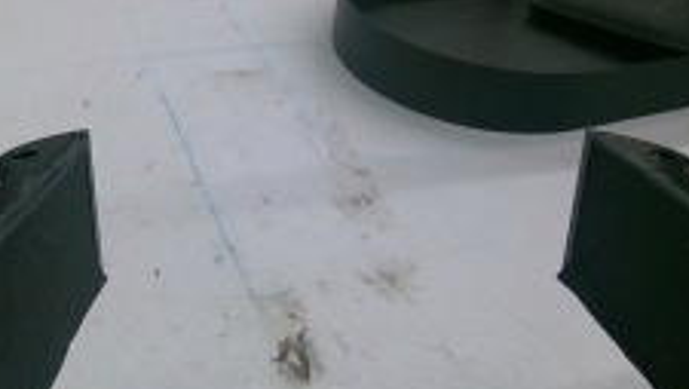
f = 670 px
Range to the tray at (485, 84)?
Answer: around 27.9 cm
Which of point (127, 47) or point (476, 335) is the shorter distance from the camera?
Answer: point (476, 335)
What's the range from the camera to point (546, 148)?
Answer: around 29.0 cm
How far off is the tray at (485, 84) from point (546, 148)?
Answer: around 3.9 cm
